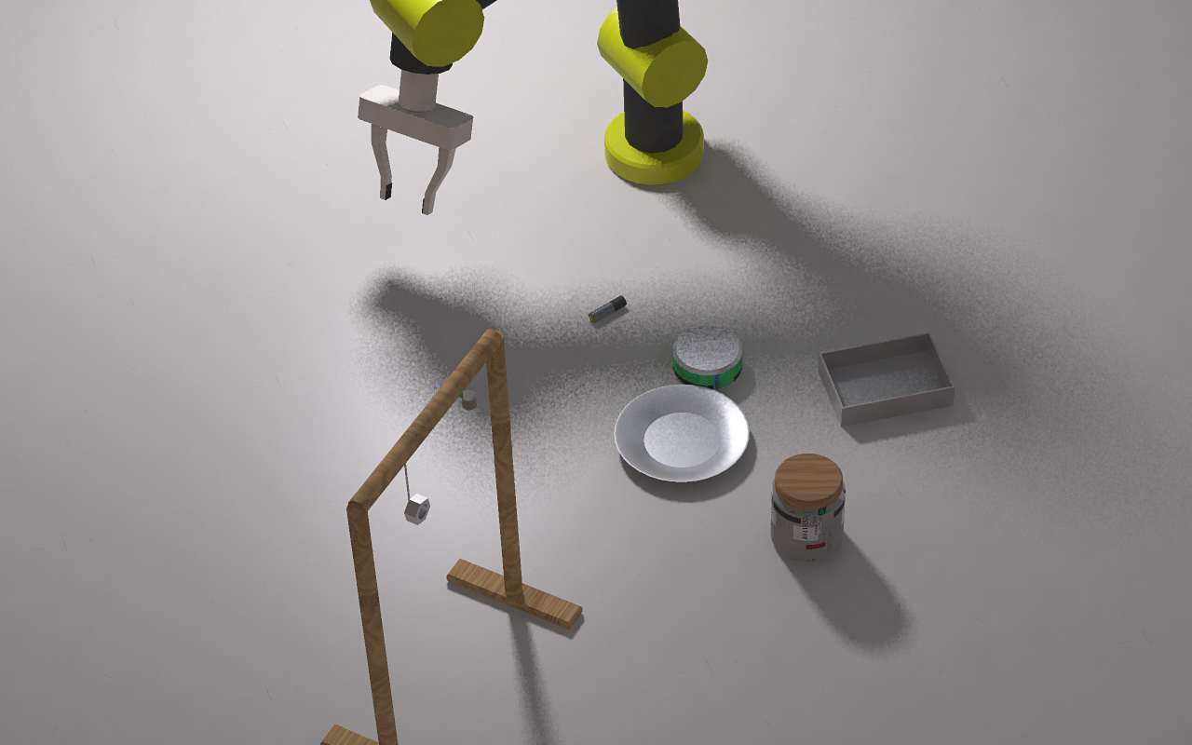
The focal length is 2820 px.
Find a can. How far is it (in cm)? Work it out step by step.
Position in the image: (707, 357)
Opposite edges: (672, 358), (741, 358)
Size in the image = 741 - 672 = 69 px
Physical size ≈ 8.3 cm
Depth = focal length * physical size / size in the image = 2820 * 8.3 / 69 = 339.2 cm
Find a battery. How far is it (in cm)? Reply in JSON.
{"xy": [607, 309], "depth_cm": 351.5}
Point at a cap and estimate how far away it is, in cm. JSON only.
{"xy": [468, 399], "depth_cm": 288.1}
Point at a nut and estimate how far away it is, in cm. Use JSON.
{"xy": [417, 509], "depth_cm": 284.9}
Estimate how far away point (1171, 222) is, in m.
3.615
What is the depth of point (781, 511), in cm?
318.2
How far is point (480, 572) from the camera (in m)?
3.216
